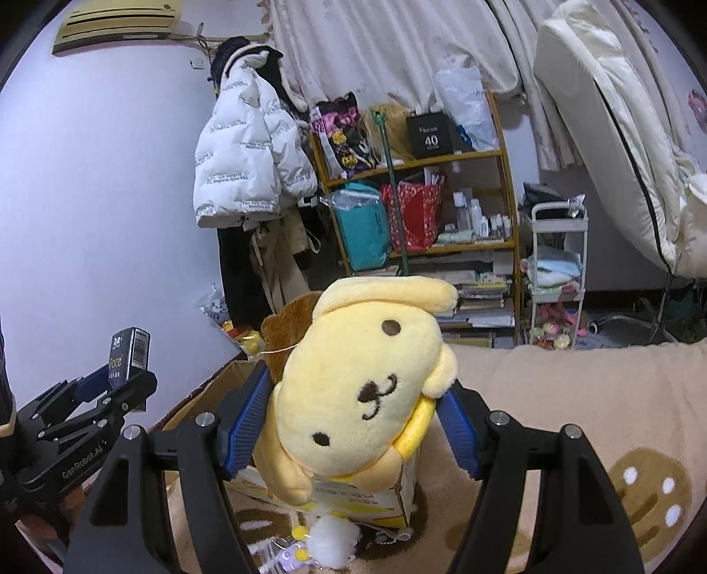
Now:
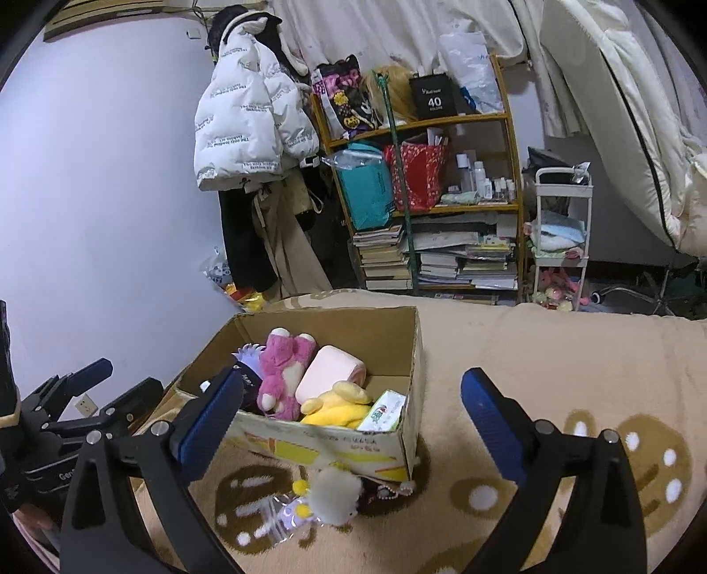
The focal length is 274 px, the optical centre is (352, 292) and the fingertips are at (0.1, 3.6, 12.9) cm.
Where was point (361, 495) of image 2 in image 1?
[359, 541]
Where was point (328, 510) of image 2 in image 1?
[326, 554]
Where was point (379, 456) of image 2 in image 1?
[377, 508]
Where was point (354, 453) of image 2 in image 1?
[352, 504]
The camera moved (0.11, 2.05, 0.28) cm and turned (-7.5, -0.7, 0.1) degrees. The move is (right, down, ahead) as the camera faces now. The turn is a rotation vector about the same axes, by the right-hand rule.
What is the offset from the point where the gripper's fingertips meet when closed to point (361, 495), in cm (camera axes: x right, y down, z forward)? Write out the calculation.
Same point in image 1: (359, 541)
Lens distortion: too large to triangulate
Estimated depth ~ 19.6 cm
Right of the camera ~ 0.8 cm
Down from the camera ~ 18.3 cm
Offset = (right, down, depth) - fingertips = (0.8, 18.3, 19.6) - (0.1, 3.6, 12.9) = (0.7, 14.7, 6.7) cm
Between the fingers? no
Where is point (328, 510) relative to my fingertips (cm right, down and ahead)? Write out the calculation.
Same point in image 1: (326, 554)
Lens distortion: too large to triangulate
Estimated depth ~ 17.9 cm
Right of the camera ~ -2.1 cm
Down from the camera ~ 18.7 cm
Offset = (right, down, depth) - fingertips = (-2.1, 18.7, 17.9) - (0.1, 3.6, 12.9) = (-2.2, 15.1, 5.0) cm
Between the fingers? no
